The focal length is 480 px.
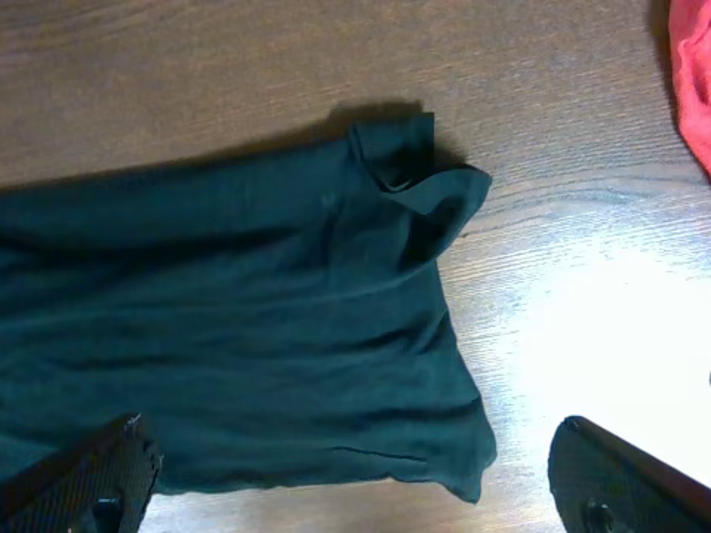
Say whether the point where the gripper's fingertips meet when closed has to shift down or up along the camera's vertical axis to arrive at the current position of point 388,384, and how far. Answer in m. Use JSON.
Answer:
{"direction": "down", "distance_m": 0.048}

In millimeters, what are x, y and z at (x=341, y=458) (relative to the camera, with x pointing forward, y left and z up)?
(357, 10, -143)

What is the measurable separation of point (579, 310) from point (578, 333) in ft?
0.057

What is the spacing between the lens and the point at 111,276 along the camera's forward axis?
12.69 inches

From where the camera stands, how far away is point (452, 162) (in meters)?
0.296

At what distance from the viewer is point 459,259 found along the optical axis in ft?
1.031

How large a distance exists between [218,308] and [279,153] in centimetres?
11.4

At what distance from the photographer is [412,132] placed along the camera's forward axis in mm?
284

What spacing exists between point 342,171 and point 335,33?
0.079 meters

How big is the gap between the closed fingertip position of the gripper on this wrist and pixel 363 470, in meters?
0.289

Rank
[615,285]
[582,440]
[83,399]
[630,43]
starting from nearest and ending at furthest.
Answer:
1. [582,440]
2. [630,43]
3. [615,285]
4. [83,399]

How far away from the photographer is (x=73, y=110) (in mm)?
294

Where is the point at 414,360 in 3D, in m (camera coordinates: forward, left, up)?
(0.327, -0.040, -0.064)

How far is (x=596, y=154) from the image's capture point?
0.959 ft

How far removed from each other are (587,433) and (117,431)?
0.081 meters

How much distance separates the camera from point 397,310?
0.321 meters

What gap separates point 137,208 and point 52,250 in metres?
0.069

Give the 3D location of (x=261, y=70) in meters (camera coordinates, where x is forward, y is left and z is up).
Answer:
(0.284, 0.056, 0.117)

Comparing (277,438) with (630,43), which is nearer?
(630,43)

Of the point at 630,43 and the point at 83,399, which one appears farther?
the point at 83,399

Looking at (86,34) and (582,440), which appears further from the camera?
(86,34)

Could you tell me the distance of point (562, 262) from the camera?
0.313 metres

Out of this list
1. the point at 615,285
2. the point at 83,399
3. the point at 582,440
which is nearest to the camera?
the point at 582,440

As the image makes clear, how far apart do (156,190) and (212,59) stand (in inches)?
3.47

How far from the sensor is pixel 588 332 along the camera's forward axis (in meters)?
0.326

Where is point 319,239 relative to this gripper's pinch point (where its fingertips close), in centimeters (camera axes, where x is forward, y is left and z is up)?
(21.1, 2.2, 5.2)

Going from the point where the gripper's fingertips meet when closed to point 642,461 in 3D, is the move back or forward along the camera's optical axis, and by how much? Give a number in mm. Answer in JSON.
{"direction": "back", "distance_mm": 23}
